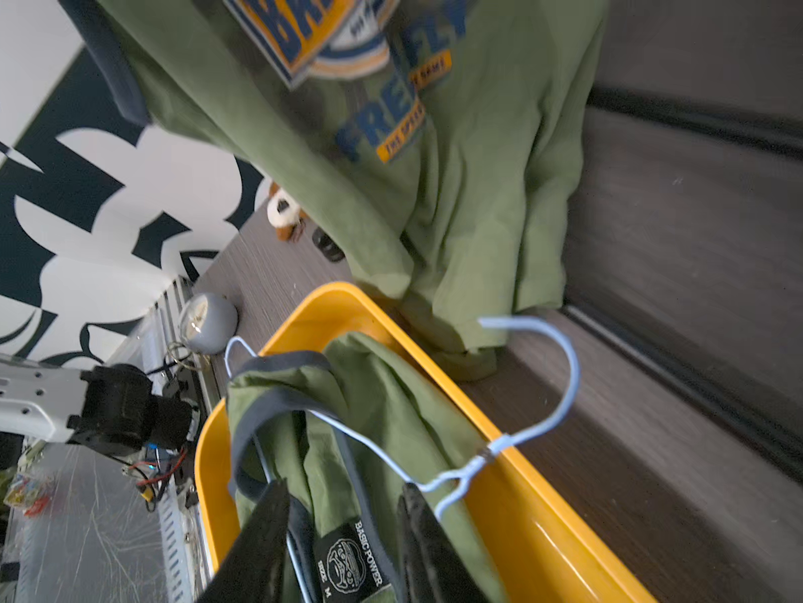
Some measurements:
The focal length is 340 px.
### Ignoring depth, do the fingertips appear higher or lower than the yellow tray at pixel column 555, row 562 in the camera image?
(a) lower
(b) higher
(b) higher

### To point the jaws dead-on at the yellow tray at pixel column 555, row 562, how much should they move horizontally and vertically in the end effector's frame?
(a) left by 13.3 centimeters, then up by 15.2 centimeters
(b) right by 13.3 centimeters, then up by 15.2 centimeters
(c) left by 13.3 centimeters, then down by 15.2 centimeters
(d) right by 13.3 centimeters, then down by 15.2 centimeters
(d) right by 13.3 centimeters, then down by 15.2 centimeters

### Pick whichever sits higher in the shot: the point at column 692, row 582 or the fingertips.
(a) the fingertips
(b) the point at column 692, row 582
(a) the fingertips

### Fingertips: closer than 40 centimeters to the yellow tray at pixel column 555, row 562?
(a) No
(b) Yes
(b) Yes

